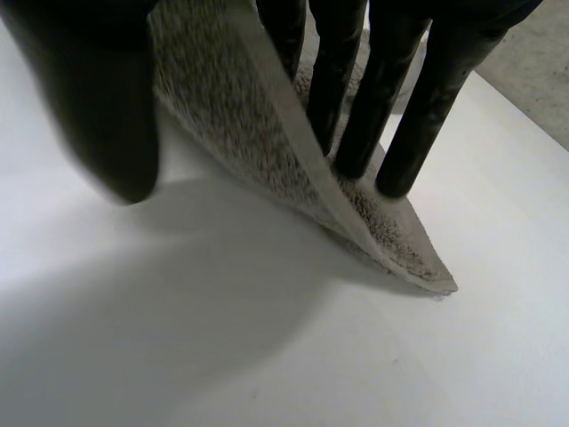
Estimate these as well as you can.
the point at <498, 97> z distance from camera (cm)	52.5
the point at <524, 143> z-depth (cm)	44.7
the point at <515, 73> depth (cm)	53.7
